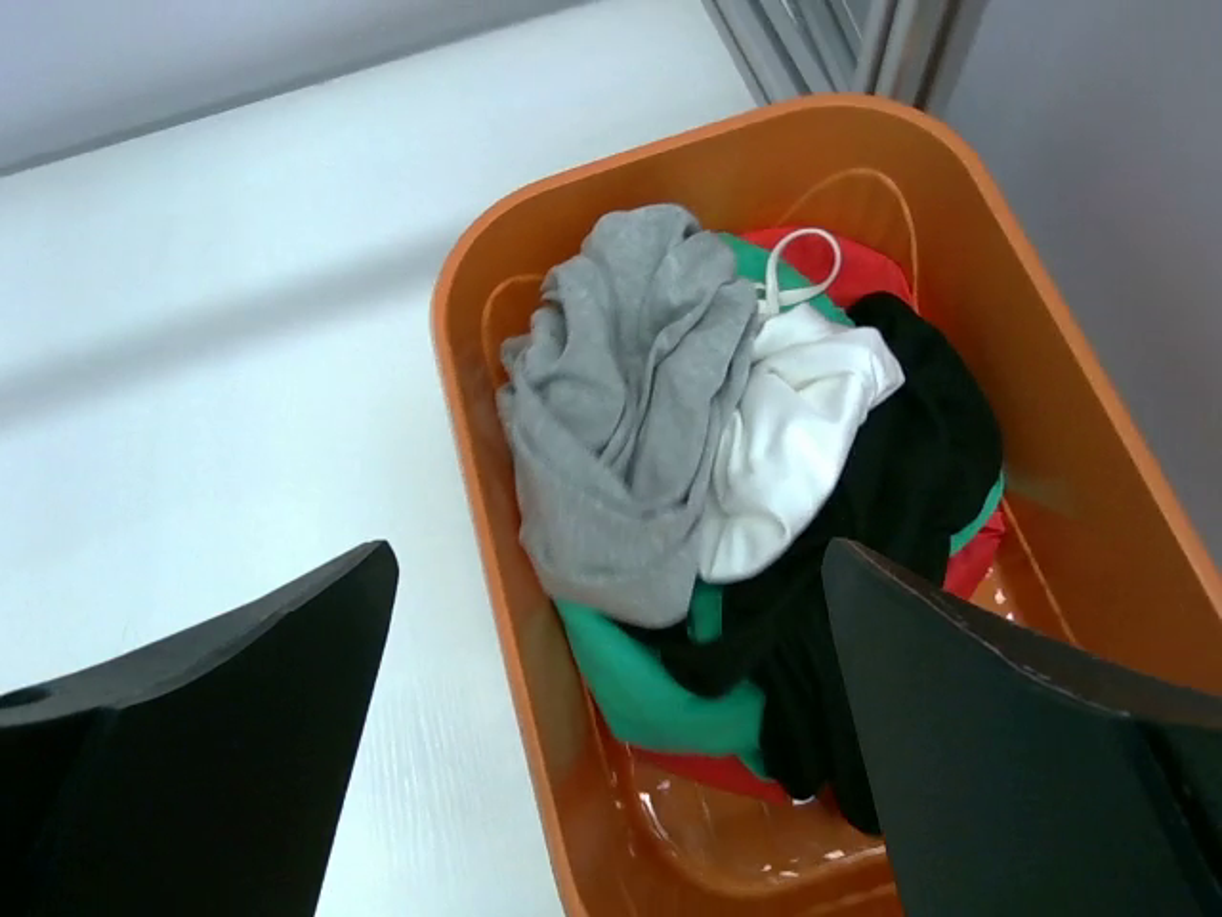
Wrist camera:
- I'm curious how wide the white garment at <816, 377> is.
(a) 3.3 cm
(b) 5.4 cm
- (b) 5.4 cm
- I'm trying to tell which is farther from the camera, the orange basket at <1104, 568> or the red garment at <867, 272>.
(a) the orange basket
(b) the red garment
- (b) the red garment
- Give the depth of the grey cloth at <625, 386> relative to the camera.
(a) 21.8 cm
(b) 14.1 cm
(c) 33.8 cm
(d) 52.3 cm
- (c) 33.8 cm
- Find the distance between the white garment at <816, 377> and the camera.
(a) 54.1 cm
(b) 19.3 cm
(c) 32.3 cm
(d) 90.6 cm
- (c) 32.3 cm
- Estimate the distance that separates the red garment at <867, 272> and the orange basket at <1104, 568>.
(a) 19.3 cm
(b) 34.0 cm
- (a) 19.3 cm
